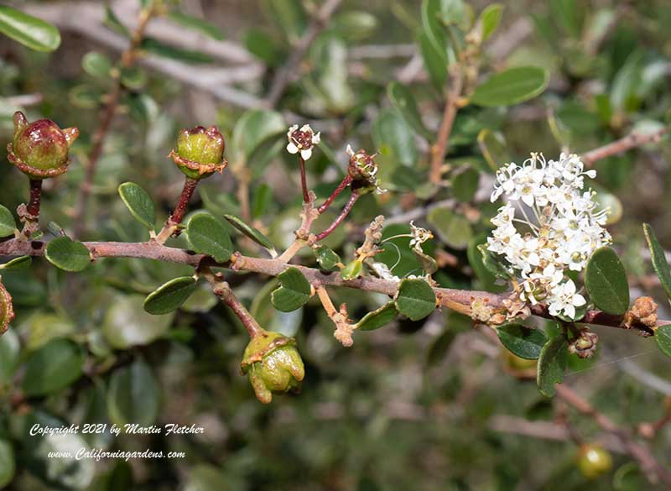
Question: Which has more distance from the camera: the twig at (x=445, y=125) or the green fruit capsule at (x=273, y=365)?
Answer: The twig, by depth.

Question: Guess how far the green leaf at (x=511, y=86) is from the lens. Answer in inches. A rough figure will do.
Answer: Close to 5 inches.

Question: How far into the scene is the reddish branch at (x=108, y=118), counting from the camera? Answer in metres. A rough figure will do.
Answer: Roughly 0.14 metres.

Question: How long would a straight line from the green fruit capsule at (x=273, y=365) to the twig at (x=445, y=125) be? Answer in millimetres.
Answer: I get 48 millimetres.

